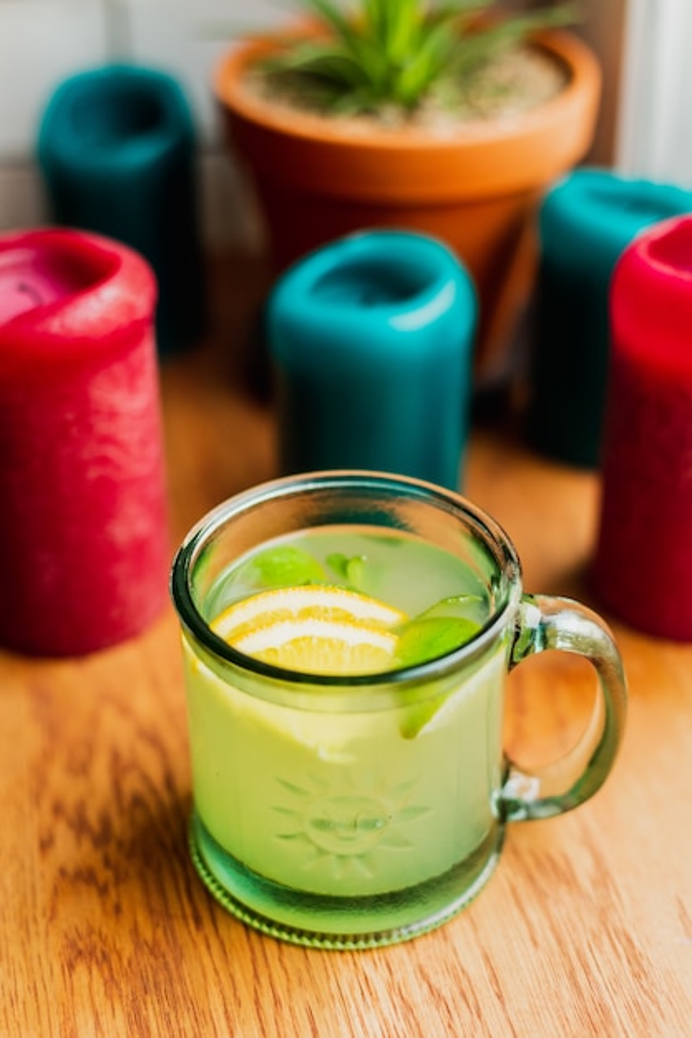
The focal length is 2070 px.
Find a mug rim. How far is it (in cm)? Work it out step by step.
Location: (342, 483)
Endpoints: (170, 579), (518, 572)
Span in pixels = √((518 − 170)² + (579 − 572)²) = 348 px
Actual span ≈ 9.3 cm
Distance = focal length × actual span / span in pixels = 2070 × 9.3 / 348 = 55.3 cm
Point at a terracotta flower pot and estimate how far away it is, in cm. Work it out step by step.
Location: (417, 178)
Endpoints: (234, 151), (540, 194)
Span in pixels = √((540 − 234)² + (194 − 151)²) = 309 px
Actual span ≈ 11.1 cm
Distance = focal length × actual span / span in pixels = 2070 × 11.1 / 309 = 74.4 cm
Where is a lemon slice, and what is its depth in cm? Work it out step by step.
Location: (314, 630)
Endpoints: (213, 622), (397, 637)
Span in pixels = √((397 − 213)² + (637 − 622)²) = 185 px
Actual span ≈ 4.8 cm
Distance = focal length × actual span / span in pixels = 2070 × 4.8 / 185 = 53.7 cm
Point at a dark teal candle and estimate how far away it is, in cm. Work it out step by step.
Location: (131, 181)
Endpoints: (88, 72), (194, 340)
Span in pixels = √((194 − 88)² + (340 − 72)²) = 288 px
Actual span ≈ 11.2 cm
Distance = focal length × actual span / span in pixels = 2070 × 11.2 / 288 = 80.5 cm
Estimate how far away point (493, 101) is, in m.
0.768
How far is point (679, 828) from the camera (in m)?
0.590
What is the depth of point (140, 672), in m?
0.655
